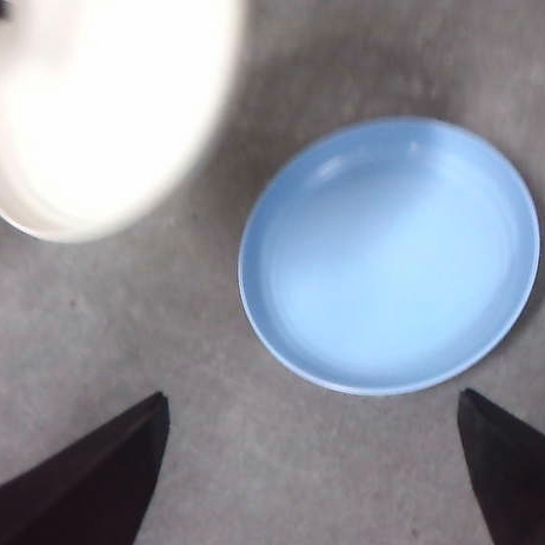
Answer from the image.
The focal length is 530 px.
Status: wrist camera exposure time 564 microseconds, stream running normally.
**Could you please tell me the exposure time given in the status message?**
The exposure time is 564 microseconds.

**In terms of depth, which comes first from the camera: the blue plate seen at (389, 252) or the object seen at (70, 319)?**
The blue plate.

**The blue plate seen at (389, 252): how wide?**
7.8 in.

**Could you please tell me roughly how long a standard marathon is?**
About 42.2 kilometres

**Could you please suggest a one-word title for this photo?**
Dishes

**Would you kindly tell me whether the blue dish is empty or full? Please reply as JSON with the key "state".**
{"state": "empty"}

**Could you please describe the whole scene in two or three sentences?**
Two round dishes, one light blue and one white, rest on or above a mottled grey surface. The white one is partly cut off at the upper left and looks blurry and very bright. Two dark gripper fingers reach in from the lower corners.

